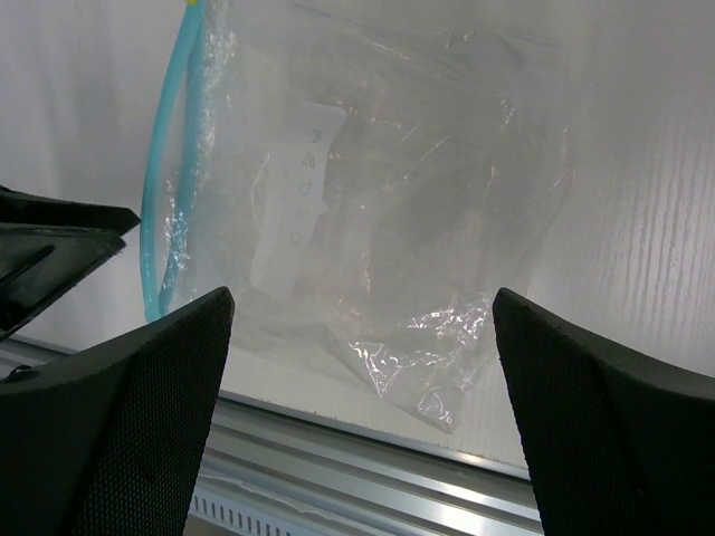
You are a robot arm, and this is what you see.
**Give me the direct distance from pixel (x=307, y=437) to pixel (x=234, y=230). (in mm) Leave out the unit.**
189

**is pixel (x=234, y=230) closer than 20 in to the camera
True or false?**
true

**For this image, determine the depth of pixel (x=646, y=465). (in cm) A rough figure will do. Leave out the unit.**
7

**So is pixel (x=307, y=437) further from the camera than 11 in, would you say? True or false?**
true

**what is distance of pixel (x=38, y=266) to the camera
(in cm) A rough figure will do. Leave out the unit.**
25

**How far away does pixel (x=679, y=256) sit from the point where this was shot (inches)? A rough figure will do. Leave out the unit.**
10

